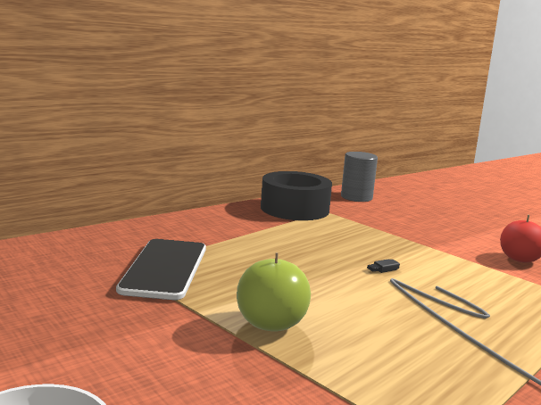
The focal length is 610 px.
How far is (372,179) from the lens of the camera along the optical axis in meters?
1.038

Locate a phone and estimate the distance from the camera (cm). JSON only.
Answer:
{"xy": [162, 269], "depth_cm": 69.8}

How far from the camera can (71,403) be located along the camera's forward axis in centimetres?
43.5

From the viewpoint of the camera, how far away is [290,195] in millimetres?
908

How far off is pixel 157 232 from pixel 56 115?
0.963 ft

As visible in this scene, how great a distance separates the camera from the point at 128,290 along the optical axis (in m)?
0.646

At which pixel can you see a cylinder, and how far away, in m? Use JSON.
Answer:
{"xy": [359, 176], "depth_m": 1.026}

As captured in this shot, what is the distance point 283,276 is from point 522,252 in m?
0.390

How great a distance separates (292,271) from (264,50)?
0.711m

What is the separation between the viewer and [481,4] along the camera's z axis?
1.580 m

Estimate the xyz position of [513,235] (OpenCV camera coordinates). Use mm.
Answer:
(321, 44, 803)

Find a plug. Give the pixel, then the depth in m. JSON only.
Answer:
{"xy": [384, 266], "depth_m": 0.749}

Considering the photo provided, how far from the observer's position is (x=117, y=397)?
0.488 metres

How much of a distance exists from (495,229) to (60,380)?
0.692 m

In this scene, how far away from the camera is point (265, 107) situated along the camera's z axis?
123.2 centimetres

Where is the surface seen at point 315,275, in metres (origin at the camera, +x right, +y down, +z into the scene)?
(0.054, 0.087, 0.732)

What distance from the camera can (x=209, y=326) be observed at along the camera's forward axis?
60.3 centimetres
